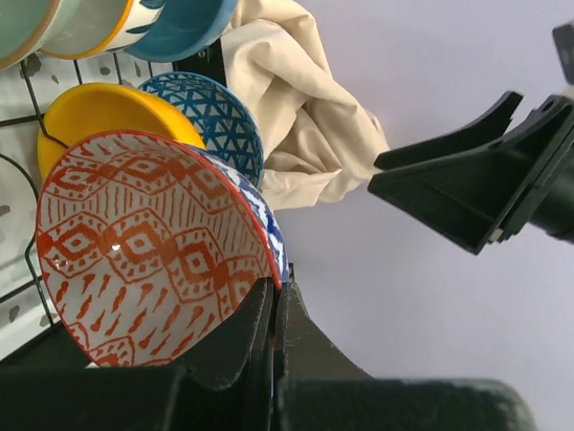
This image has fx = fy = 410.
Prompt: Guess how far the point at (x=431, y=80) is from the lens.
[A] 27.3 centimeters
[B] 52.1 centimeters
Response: [B]

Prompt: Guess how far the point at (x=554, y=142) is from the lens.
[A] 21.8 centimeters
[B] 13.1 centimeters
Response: [A]

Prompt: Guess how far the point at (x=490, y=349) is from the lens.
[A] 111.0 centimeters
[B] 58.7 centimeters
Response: [B]

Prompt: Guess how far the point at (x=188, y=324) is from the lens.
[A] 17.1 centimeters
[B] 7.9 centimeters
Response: [A]

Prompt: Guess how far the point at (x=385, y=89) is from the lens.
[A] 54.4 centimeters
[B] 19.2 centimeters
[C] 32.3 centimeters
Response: [A]

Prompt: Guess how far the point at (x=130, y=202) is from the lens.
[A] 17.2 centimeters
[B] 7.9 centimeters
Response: [A]

